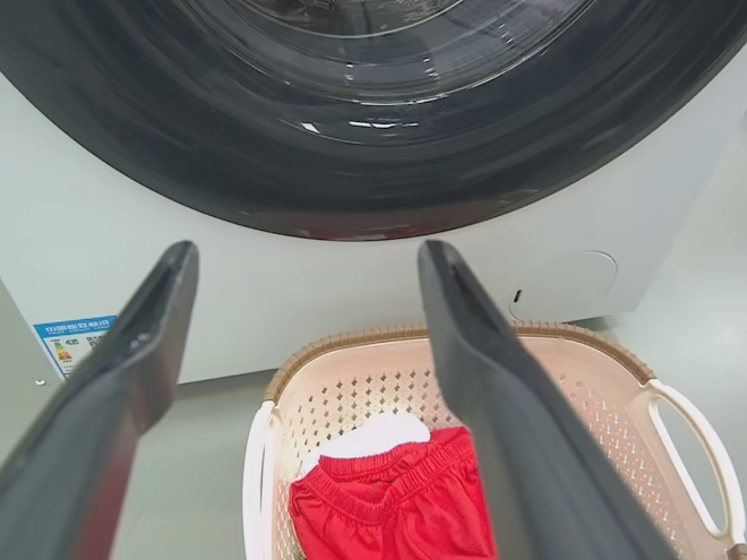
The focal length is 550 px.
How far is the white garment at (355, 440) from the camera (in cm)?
48.5
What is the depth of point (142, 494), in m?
0.491
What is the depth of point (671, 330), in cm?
66.5
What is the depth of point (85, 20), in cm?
28.5
